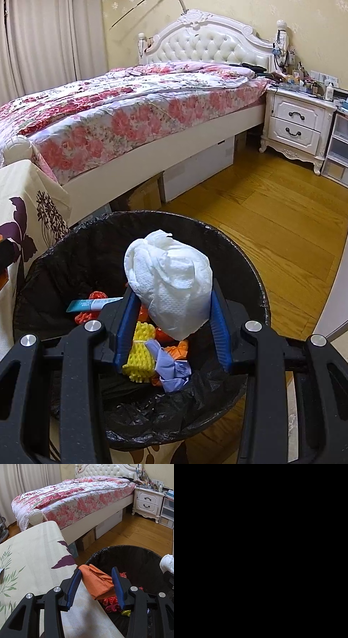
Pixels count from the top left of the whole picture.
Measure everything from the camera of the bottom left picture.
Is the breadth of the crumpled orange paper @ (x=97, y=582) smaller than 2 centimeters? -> no
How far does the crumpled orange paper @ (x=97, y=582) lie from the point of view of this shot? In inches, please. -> 4.1 inches
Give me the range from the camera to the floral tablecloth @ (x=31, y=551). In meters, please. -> 0.203 meters
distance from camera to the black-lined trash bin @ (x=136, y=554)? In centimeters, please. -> 29.1 centimeters
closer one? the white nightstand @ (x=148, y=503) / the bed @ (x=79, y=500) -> the bed
